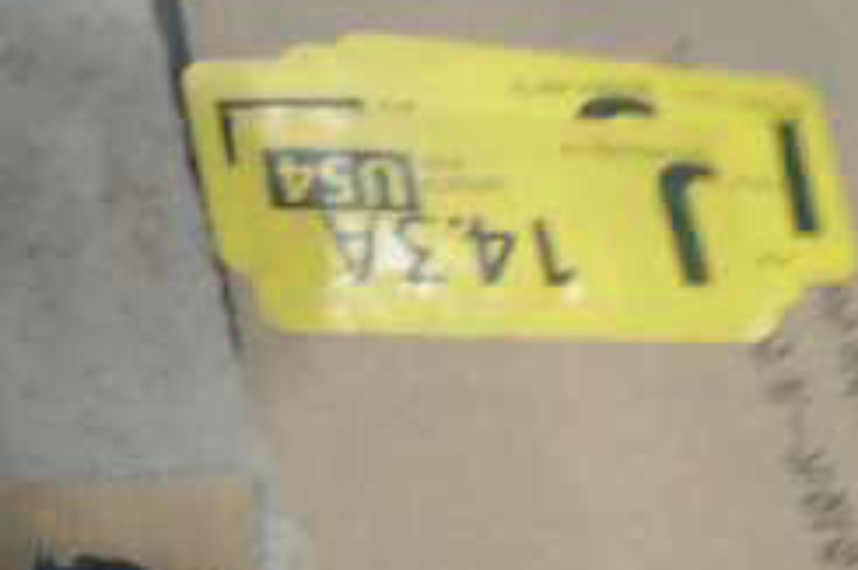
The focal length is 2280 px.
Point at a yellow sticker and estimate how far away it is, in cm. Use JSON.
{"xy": [404, 187], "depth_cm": 20.4}
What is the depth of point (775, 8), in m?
0.227
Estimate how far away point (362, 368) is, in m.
0.193
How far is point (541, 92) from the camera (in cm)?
21.4
